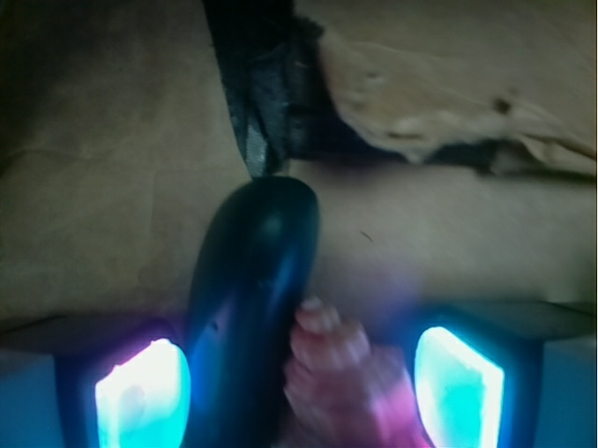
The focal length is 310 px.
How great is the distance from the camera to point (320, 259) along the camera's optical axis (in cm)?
7.1

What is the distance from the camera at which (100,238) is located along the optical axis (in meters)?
0.084

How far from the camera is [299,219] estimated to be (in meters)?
0.064

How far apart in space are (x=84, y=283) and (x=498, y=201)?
0.349 feet

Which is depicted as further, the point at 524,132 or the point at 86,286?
the point at 86,286

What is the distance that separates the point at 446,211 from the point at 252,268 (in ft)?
0.139

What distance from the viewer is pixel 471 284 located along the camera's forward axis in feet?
0.208

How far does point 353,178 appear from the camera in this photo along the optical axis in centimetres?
6.9

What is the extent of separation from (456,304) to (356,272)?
0.071 ft

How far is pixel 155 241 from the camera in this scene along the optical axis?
8.1 cm

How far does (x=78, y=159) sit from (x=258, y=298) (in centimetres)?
6.7

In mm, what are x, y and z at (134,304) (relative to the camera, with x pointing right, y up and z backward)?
(-41, -21, -83)

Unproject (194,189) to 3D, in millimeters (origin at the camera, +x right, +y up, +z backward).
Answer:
(-23, 10, -79)

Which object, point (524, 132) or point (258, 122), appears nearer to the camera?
point (524, 132)

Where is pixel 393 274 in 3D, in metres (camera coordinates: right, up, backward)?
(0.024, -0.010, -0.067)

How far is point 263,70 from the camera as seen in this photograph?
0.070 meters

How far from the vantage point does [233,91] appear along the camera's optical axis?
75 mm

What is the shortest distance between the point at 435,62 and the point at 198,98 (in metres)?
0.056

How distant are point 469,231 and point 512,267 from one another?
0.038ft

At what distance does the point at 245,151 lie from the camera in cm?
7.6
